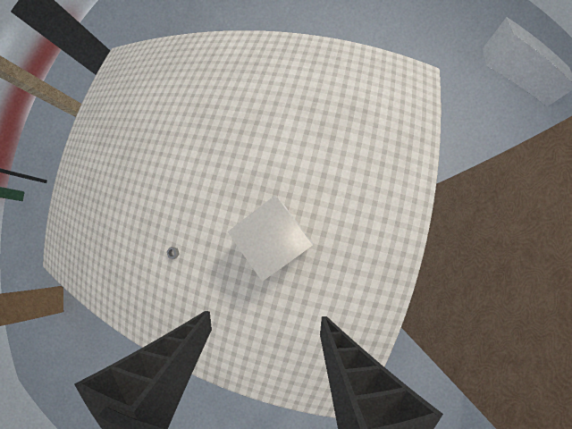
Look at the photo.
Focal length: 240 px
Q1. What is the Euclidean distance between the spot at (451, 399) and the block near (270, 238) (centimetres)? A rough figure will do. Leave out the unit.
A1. 187

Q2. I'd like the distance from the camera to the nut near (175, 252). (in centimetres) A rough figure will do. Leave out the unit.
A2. 31

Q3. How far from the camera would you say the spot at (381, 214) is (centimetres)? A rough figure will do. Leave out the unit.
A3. 29

